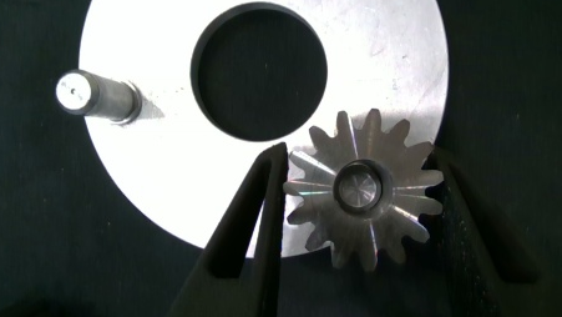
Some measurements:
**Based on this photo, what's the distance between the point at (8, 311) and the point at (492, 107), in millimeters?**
roughly 197 mm

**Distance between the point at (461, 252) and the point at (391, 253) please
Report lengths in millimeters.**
roughly 23 mm

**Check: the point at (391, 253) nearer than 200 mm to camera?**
yes

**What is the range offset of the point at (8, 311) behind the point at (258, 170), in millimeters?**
roughly 53 mm

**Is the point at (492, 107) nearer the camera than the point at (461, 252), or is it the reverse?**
the point at (461, 252)

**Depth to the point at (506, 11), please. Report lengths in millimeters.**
roughly 144 mm

